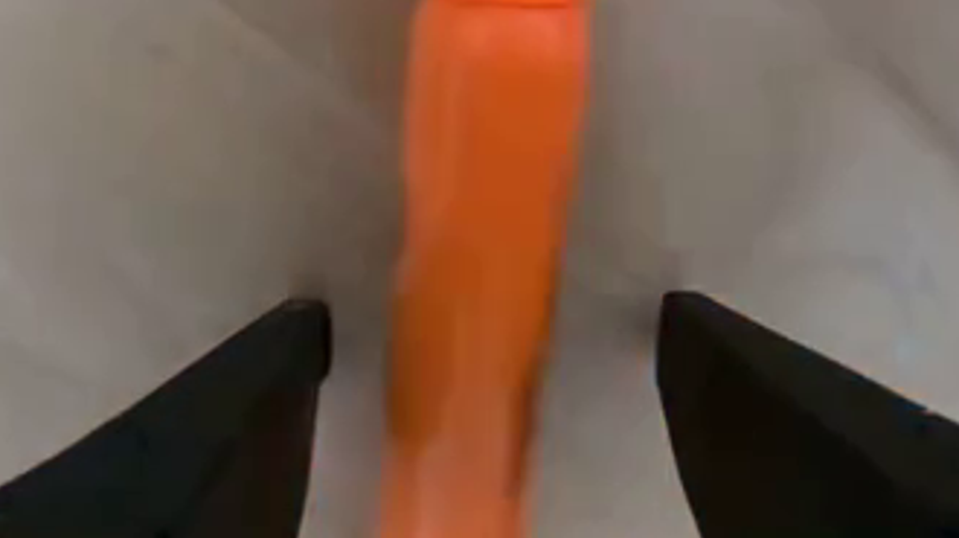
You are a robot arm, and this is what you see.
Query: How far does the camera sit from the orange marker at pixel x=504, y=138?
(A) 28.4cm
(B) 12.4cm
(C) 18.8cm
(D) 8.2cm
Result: D
